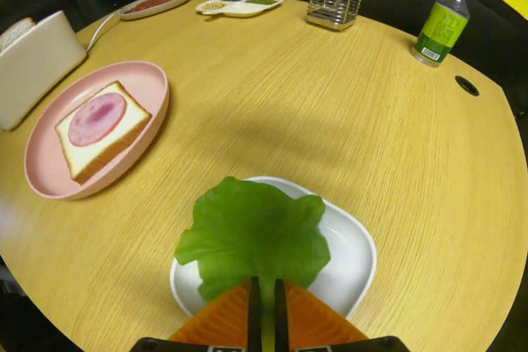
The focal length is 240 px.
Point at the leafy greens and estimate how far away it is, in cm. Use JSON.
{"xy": [253, 235], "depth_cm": 16.8}
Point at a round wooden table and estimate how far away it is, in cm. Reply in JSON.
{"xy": [309, 120], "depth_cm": 24.8}
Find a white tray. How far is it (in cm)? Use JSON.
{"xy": [355, 255], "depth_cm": 18.3}
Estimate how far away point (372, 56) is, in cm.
30.7
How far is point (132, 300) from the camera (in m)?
0.172
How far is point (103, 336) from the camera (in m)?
0.153
